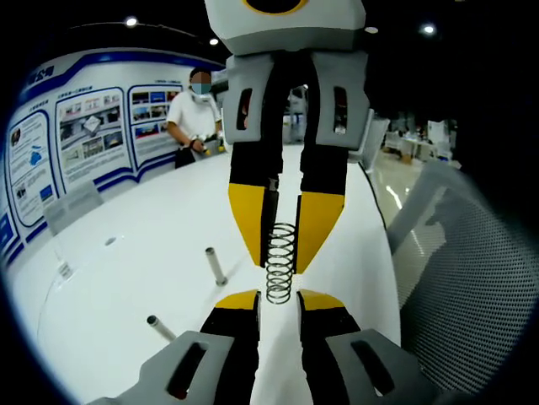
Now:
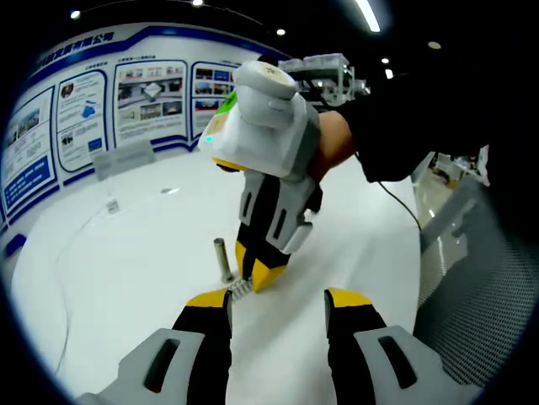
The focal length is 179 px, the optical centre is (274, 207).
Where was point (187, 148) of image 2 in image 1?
[134, 179]
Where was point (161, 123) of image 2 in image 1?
[104, 158]
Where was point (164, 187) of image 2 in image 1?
[110, 237]
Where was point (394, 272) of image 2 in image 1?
[366, 292]
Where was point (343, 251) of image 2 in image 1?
[301, 282]
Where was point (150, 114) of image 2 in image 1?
[93, 150]
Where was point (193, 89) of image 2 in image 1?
[131, 116]
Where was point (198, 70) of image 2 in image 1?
[134, 95]
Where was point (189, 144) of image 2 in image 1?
[135, 175]
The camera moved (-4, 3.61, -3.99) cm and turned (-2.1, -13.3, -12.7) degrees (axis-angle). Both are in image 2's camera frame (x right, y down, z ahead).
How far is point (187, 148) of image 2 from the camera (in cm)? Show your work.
Same point in image 1: (134, 179)
Lens distortion: too large to triangulate
Depth ≈ 203.8 cm
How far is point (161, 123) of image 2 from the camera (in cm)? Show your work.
Same point in image 1: (104, 158)
Lens distortion: too large to triangulate
Depth ≈ 162.3 cm
